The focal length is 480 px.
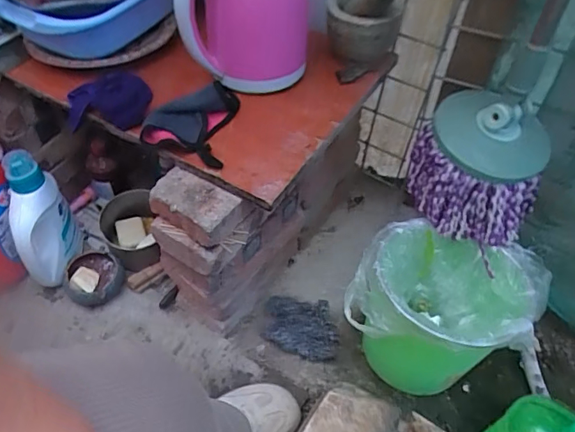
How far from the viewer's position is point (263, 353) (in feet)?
2.679

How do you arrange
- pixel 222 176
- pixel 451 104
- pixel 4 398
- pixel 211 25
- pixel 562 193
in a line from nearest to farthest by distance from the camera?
pixel 4 398, pixel 222 176, pixel 451 104, pixel 562 193, pixel 211 25

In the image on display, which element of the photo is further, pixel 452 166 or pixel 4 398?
pixel 452 166

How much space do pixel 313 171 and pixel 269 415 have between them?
15.87 inches

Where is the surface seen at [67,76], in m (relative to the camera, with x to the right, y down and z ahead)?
(-0.337, -0.214, 0.711)

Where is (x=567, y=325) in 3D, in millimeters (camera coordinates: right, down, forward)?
(484, 190, 886)

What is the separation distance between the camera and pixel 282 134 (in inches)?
26.24

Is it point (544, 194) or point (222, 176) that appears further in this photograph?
point (544, 194)

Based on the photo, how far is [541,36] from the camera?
1.957ft

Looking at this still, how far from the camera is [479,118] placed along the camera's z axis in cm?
67.2

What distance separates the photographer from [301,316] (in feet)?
2.721

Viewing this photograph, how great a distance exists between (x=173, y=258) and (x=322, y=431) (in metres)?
0.313

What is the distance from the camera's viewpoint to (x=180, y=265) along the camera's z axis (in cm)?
70.5

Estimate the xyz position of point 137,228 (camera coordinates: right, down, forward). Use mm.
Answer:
(-303, 26, 949)

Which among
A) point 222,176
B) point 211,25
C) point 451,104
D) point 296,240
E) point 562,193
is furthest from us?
point 211,25

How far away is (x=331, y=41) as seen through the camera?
0.717 metres

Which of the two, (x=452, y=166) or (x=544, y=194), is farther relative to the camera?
(x=544, y=194)

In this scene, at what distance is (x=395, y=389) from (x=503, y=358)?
0.197 metres

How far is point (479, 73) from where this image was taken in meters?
0.763

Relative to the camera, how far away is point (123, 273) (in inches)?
33.39

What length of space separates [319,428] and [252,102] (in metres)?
0.476

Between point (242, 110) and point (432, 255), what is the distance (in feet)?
1.207

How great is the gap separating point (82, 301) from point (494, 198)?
0.667 meters
